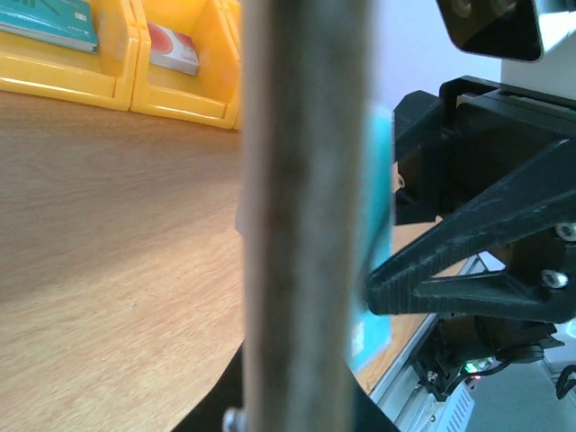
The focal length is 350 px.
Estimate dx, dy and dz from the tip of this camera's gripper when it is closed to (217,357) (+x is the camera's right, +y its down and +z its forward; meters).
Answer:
(-0.060, 0.092, 0.211)

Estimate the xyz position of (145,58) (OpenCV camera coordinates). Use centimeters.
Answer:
(-13.0, -14.4, 32.5)

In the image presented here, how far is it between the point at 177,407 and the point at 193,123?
299mm

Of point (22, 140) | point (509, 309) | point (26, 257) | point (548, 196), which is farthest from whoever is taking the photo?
point (22, 140)

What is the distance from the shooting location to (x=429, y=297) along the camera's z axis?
0.115m

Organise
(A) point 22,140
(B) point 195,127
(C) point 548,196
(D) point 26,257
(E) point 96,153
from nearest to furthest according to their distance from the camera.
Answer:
1. (C) point 548,196
2. (D) point 26,257
3. (A) point 22,140
4. (E) point 96,153
5. (B) point 195,127

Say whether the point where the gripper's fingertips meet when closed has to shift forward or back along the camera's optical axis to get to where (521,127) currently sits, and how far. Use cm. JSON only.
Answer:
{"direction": "forward", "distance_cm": 3.0}

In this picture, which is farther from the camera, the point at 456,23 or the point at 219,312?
the point at 219,312

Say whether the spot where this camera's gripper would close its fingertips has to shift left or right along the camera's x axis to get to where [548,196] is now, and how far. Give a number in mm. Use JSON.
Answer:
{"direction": "right", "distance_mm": 74}

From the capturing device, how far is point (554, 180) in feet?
0.330

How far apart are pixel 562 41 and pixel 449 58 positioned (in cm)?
66.2

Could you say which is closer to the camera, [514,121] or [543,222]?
[543,222]

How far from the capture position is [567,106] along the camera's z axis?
0.425 ft

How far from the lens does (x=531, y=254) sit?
0.121 metres

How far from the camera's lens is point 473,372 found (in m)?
0.499

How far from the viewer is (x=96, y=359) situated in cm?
25.2

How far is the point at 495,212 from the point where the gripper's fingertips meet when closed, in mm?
71

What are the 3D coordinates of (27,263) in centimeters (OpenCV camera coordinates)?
(-18.7, 3.6, 25.3)

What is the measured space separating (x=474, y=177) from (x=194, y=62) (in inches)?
15.54

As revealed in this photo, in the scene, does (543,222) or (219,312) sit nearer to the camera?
(543,222)

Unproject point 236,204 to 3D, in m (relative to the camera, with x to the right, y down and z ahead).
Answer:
(-0.056, -0.010, 0.405)

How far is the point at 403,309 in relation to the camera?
0.379 feet

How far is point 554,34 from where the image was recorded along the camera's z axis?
11.2 centimetres

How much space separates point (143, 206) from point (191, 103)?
125mm

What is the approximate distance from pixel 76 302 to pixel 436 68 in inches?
29.10

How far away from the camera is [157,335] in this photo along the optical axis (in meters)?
0.285

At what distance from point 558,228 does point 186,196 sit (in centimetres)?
31.9
